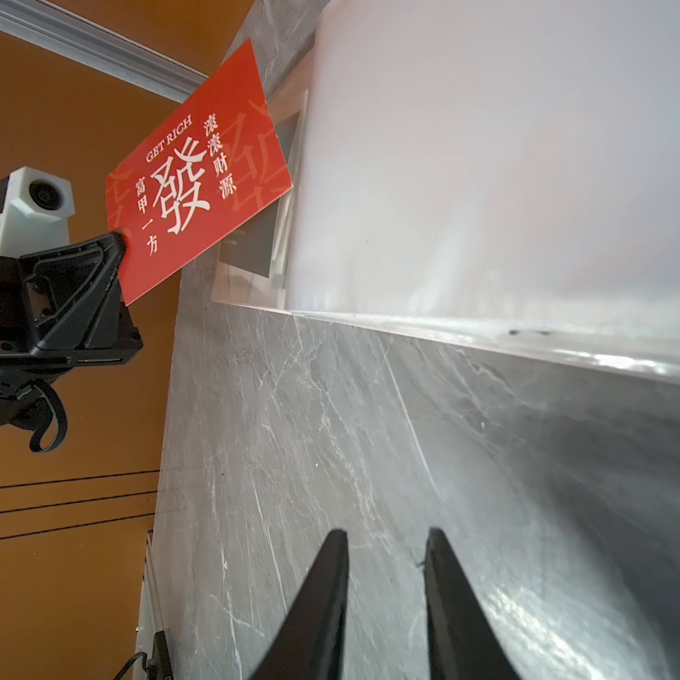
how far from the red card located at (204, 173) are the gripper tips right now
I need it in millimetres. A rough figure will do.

218 mm, roughly.

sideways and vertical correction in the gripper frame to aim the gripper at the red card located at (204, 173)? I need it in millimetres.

You'd move 108 mm left and 65 mm up.

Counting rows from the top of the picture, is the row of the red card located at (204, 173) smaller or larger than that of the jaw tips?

The row number is smaller for the red card located at (204, 173).

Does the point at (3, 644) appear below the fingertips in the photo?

Yes.

